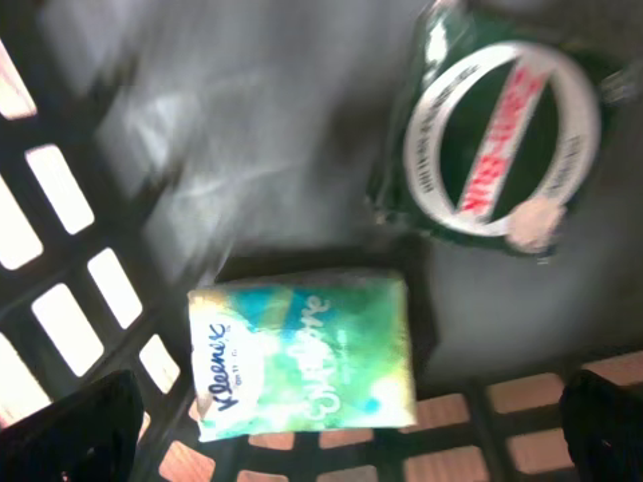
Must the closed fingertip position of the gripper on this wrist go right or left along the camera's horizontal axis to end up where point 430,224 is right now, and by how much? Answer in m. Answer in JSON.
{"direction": "right", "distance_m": 0.029}

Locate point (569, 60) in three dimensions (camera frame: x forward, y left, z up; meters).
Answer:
(0.114, -0.068, 0.049)

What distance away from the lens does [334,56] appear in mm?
136

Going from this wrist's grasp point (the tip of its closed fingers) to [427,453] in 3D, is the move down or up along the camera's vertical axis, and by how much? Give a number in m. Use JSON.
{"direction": "down", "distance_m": 0.039}

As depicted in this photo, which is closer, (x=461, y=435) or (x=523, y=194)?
(x=523, y=194)

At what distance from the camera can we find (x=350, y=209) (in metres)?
0.156

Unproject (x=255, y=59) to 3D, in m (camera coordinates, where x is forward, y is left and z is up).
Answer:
(0.138, 0.021, 0.057)

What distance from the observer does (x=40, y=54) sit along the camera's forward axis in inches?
5.27

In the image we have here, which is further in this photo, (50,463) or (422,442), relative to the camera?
(422,442)

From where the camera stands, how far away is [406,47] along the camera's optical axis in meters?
0.134

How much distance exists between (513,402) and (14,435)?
149 millimetres

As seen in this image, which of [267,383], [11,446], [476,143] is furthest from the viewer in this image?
[267,383]

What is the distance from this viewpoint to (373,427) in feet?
0.477

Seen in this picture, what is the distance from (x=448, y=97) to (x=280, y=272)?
87 millimetres

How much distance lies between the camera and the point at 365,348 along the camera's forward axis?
140mm

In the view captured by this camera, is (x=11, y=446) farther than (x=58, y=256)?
No

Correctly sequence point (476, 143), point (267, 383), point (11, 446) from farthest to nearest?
point (267, 383) > point (476, 143) > point (11, 446)

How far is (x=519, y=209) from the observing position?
0.423 ft

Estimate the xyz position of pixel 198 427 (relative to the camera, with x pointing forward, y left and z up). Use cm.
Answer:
(15.7, 4.4, -6.7)

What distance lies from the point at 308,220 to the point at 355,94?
46 millimetres

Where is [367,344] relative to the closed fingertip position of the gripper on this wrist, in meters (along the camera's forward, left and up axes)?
(0.045, -0.010, 0.000)

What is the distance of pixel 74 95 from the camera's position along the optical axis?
14.1 centimetres

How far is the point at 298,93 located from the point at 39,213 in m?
0.083

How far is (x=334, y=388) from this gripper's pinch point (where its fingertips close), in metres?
0.049

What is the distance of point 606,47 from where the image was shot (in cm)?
13.0

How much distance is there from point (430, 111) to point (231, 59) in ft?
0.214

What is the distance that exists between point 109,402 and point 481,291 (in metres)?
0.129
